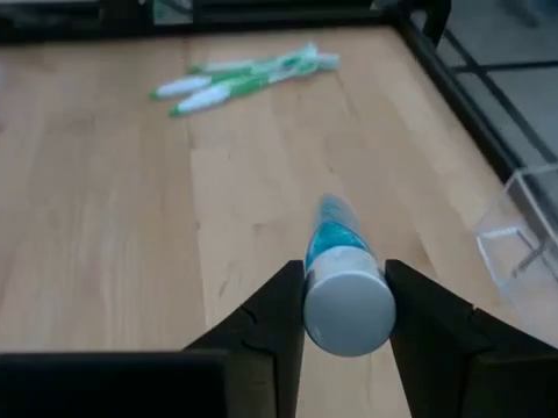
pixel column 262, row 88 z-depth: 44.0cm
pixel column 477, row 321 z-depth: 6.5cm
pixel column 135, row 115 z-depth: 40.7cm
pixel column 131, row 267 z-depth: 30.1cm
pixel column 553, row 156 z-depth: 159.8cm
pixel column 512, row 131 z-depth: 169.6cm
